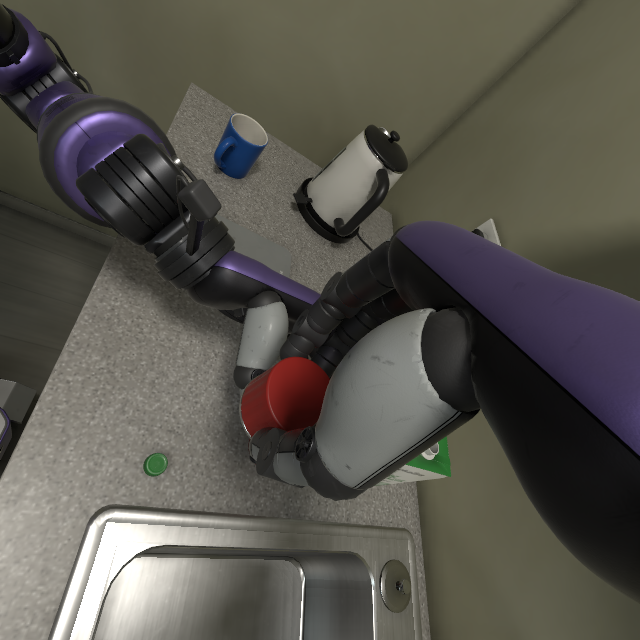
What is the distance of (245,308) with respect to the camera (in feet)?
1.409

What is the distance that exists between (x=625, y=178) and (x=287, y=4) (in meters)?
0.763

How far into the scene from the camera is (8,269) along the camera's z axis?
4.012 feet

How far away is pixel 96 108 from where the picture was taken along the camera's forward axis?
0.370 meters

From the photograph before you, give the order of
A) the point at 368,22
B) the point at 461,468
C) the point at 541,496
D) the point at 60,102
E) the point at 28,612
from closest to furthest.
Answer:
the point at 541,496
the point at 28,612
the point at 60,102
the point at 461,468
the point at 368,22

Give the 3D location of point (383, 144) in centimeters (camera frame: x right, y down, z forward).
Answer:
(12.7, -35.0, 70.4)

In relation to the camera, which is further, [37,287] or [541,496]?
[37,287]

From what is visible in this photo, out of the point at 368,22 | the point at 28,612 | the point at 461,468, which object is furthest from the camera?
the point at 368,22

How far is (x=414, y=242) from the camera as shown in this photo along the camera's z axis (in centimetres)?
17.7

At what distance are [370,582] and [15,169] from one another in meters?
1.551

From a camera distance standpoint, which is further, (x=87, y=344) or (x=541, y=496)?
(x=87, y=344)

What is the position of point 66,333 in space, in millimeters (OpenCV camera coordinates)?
(-894, 48, 1244)

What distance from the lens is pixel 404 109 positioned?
958mm

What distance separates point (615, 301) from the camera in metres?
0.095

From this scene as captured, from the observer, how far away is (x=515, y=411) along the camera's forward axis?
9.4cm

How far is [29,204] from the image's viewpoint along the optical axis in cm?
128.9

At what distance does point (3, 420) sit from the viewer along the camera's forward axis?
2.787ft

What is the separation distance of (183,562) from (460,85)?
3.899 ft

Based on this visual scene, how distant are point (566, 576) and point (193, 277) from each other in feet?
1.929

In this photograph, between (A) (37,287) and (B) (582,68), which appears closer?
(B) (582,68)

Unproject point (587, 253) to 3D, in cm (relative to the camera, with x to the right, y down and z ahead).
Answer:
(42.8, -10.6, 56.5)

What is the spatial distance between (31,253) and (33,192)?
216 mm

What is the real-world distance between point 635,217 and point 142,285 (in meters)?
0.742
